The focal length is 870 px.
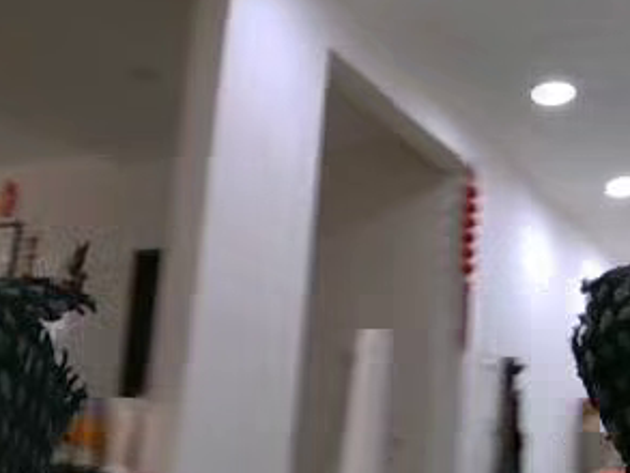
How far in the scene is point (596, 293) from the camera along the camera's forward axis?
0.099 metres

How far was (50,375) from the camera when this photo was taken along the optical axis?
0.088 metres

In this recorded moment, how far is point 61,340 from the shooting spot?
0.092 meters

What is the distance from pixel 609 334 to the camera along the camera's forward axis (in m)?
0.095

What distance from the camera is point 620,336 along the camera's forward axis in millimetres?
92
